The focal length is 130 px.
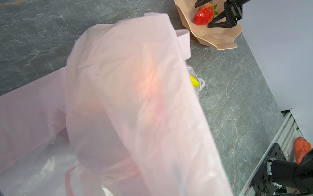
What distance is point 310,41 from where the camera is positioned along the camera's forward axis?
395mm

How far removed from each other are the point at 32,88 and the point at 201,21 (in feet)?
1.36

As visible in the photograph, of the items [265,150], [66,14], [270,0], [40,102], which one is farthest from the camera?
[270,0]

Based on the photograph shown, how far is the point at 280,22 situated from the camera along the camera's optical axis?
432mm

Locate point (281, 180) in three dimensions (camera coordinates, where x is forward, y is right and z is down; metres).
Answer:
(0.318, 0.343, 0.212)

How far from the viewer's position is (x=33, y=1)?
0.782 ft

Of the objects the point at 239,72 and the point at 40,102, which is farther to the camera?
the point at 239,72

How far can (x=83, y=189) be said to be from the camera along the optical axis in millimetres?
198

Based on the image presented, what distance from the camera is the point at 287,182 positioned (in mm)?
306

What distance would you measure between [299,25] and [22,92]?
0.77m

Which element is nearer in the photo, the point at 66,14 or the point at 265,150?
the point at 66,14

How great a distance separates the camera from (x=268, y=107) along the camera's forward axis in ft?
1.49

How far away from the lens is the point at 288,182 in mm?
306

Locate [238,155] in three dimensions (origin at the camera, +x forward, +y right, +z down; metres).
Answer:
(0.332, 0.228, 0.150)

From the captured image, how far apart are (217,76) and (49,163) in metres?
0.42

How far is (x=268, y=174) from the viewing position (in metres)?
0.34

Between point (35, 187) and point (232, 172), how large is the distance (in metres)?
0.39

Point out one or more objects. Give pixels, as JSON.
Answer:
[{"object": "fruit", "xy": [151, 81]}]
